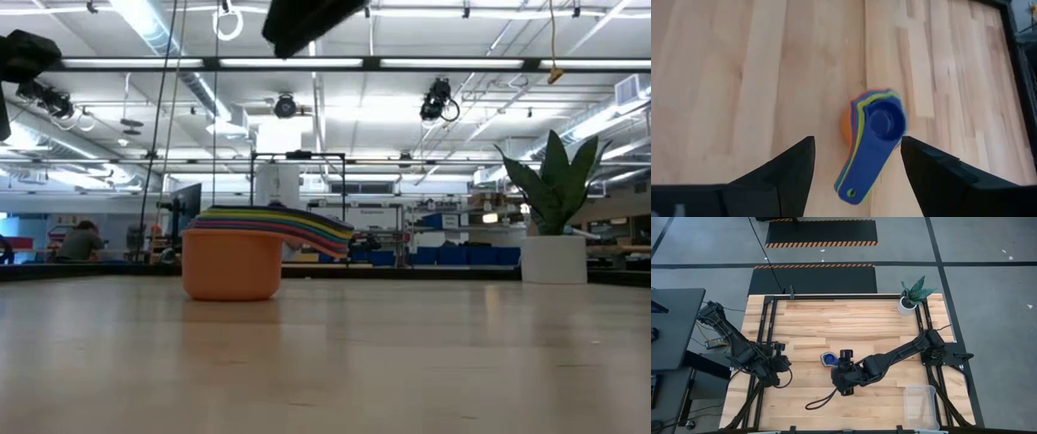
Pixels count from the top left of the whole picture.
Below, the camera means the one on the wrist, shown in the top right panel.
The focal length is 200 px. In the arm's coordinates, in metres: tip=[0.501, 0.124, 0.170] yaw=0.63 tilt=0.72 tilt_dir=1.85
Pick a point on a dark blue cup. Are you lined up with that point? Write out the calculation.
Dark blue cup: pixel (882, 120)
Where the gripper would land if lowered vertically: (813, 158)
Error right in the picture ≈ 0.075 m
Error up in the picture ≈ 0.045 m
Picture right, in the arm's axes = (cos(yaw), sin(yaw)) = (cos(0.63), sin(0.63)) = (0.808, 0.589)
Picture up, in the arm's axes = (-sin(yaw), cos(yaw)) = (-0.589, 0.808)
Move = error right × picture right + error up × picture up = 0.075 × (0.808, 0.589) + 0.045 × (-0.589, 0.808) = (0.034, 0.081) m
Target = tip + move = (0.501, 0.124) + (0.034, 0.081) = (0.535, 0.205) m
Length of the move = √(0.034² + 0.081²) = 0.088 m
Lined up (within 0.02 m)? 0.088 ≥ 0.02, so no
